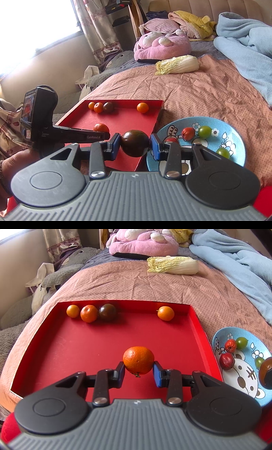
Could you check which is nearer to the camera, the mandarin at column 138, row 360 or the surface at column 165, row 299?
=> the mandarin at column 138, row 360
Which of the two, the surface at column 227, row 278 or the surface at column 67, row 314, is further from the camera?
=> the surface at column 227, row 278
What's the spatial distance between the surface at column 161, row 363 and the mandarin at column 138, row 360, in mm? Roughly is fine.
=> about 83 mm
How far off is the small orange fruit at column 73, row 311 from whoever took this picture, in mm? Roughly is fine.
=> about 260 mm
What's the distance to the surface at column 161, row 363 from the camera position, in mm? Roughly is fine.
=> about 208 mm
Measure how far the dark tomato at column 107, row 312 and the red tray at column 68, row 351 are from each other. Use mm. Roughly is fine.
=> about 112 mm
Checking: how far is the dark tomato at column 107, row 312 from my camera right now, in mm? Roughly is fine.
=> about 252 mm
